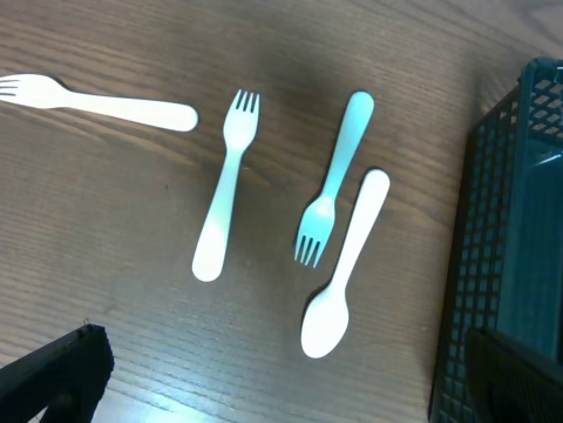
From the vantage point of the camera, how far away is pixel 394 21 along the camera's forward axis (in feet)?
1.178

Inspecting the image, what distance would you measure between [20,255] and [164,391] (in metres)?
0.146

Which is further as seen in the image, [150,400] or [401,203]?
[401,203]

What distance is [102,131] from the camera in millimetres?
303

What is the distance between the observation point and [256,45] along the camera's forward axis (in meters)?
0.335

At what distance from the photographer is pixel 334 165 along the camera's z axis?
31.9 cm

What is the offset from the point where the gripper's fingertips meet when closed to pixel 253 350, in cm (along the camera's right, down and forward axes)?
(-2.0, 7.1, 19.2)

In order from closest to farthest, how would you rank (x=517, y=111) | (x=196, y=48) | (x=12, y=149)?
(x=517, y=111) → (x=12, y=149) → (x=196, y=48)

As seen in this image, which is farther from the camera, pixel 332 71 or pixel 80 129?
pixel 332 71

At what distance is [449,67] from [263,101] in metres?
0.182

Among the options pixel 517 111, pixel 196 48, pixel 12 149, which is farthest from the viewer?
pixel 196 48

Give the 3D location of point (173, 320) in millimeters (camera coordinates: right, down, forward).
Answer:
(-81, 81, 284)

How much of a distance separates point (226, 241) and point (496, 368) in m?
0.236

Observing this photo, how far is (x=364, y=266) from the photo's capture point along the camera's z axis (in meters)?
0.310

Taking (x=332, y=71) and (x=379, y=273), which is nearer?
(x=379, y=273)

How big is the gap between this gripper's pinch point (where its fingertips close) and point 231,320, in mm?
203

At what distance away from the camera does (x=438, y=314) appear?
0.310 meters

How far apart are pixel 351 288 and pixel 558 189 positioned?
0.216m

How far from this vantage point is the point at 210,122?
31.6 centimetres

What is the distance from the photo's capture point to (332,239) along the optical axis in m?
0.310

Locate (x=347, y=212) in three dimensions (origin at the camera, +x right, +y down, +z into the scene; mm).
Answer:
(55, 1, 316)

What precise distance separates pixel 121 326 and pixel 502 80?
40.0cm

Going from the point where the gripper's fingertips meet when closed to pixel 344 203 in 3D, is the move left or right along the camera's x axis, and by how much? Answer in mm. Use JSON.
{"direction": "right", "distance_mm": 53}

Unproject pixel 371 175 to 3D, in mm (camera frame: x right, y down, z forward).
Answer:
(75, -30, 320)

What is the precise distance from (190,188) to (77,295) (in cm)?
11.4

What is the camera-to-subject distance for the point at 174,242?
29.4 cm

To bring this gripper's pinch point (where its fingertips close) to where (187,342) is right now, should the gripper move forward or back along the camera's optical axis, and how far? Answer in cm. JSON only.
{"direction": "forward", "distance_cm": 18.7}
